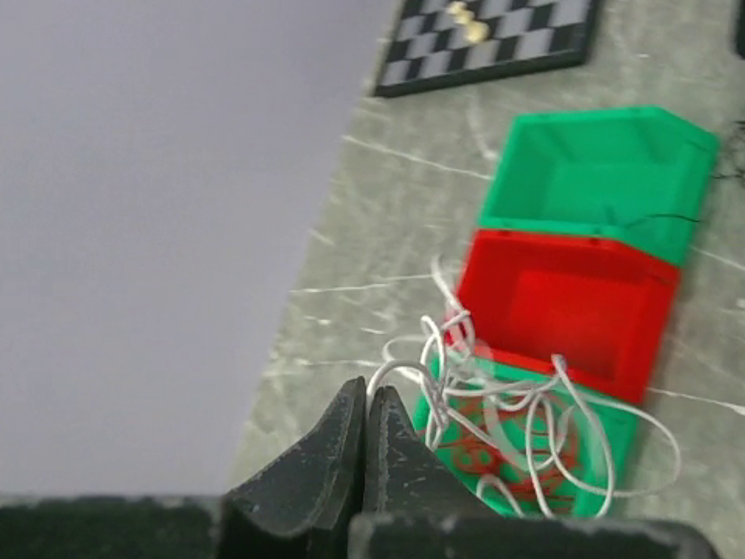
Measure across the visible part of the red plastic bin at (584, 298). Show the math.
Real size ≈ 18.5 cm
Edges: (463, 273), (662, 333)
Apparent size = √((662 - 463)² + (333 - 273)²) = 208 px
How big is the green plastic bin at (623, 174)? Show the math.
Real size ≈ 18.6 cm
Edges: (503, 154), (706, 194)
Apparent size = √((706 - 503)² + (194 - 154)²) = 207 px
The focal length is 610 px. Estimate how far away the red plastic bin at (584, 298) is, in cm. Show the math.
Distance = focal length × real size / apparent size = 610 × 18.5 / 208 = 54.3 cm
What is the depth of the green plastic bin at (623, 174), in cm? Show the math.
Distance = focal length × real size / apparent size = 610 × 18.6 / 207 = 54.8 cm
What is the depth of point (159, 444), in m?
0.755
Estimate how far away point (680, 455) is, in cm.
48.8
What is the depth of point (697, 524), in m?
0.466
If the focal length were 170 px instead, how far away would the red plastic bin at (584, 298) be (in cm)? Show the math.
Distance = focal length × real size / apparent size = 170 × 18.5 / 208 = 15.1 cm
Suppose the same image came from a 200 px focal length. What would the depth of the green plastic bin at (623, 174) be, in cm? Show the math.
Distance = focal length × real size / apparent size = 200 × 18.6 / 207 = 18.0 cm
